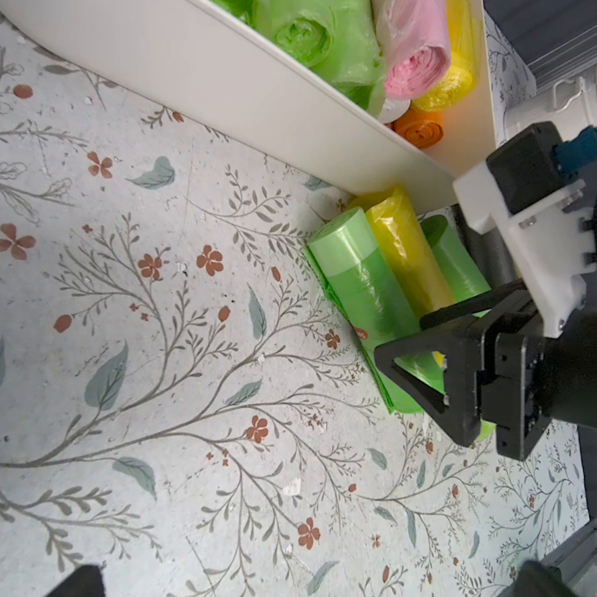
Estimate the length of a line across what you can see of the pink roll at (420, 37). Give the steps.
True span ≈ 4.4 cm
Edges: (380, 41), (448, 35)
Span in pixels = √((448 - 380)² + (41 - 35)²) = 68 px
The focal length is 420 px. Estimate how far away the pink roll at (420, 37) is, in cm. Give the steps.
Depth = focal length × true span / span in pixels = 420 × 4.4 / 68 = 27.2 cm
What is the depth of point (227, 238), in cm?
24.6
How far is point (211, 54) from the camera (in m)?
0.185
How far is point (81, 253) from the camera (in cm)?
19.0
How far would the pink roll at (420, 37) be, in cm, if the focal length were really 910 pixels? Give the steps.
Depth = focal length × true span / span in pixels = 910 × 4.4 / 68 = 58.9 cm
